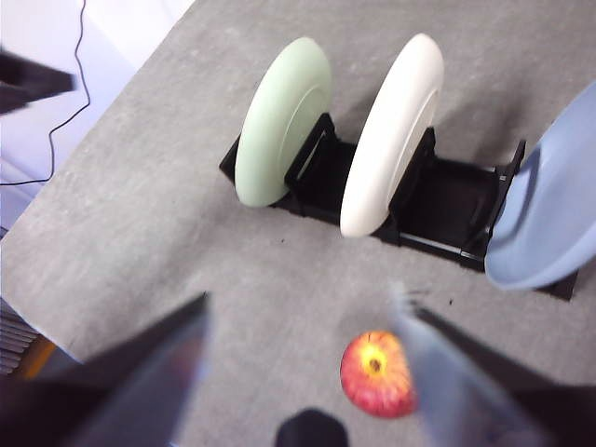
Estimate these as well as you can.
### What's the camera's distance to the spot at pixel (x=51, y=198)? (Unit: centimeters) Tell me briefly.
The distance from the camera to the spot at pixel (x=51, y=198) is 78.9 centimeters.

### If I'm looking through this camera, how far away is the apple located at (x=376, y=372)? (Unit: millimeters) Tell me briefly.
The apple located at (x=376, y=372) sits 356 millimeters from the camera.

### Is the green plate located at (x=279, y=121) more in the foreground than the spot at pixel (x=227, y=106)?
Yes.

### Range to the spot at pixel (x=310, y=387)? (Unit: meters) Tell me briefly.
In this image, the depth of the spot at pixel (x=310, y=387) is roughly 0.432 meters.

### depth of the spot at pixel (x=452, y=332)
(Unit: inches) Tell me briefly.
The estimated depth of the spot at pixel (x=452, y=332) from the camera is 4.1 inches.

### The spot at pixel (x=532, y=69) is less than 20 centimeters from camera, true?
No.

